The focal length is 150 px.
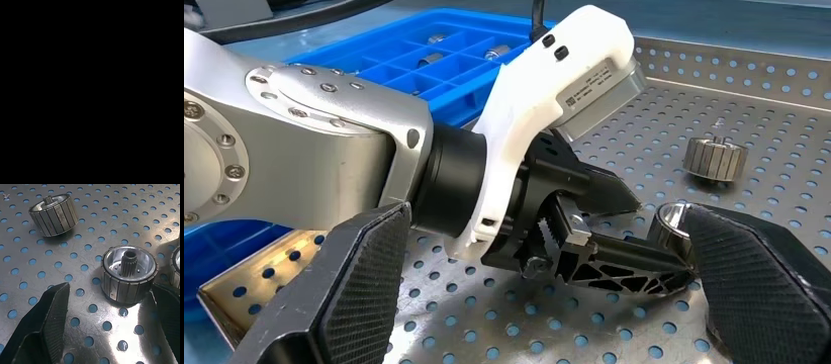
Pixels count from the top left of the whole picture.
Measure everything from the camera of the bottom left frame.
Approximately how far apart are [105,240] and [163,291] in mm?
67

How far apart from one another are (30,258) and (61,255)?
26 millimetres

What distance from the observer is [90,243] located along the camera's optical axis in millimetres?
131

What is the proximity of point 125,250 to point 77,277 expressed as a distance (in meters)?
0.04

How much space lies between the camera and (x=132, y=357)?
0.09 meters

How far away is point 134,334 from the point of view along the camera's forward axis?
3.67 inches

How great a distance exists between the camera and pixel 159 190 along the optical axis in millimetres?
172

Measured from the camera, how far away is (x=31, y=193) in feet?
0.56

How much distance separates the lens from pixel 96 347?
8.9 centimetres

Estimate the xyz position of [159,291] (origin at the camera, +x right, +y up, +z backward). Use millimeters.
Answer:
(45, -11, -94)

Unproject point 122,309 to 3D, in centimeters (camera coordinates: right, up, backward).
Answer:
(2.2, -2.5, -10.2)

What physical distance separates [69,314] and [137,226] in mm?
104

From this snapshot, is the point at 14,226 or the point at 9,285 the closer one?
the point at 9,285

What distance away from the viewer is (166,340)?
91 mm

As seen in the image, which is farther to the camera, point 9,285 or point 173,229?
point 173,229

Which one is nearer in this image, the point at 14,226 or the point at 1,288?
the point at 1,288

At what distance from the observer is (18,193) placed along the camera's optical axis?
0.561 ft
